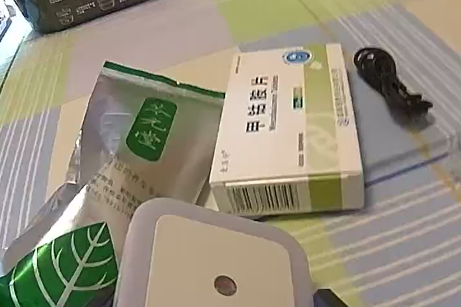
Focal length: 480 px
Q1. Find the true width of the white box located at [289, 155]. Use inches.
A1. 2.8

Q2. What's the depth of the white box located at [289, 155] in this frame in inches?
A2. 8.9

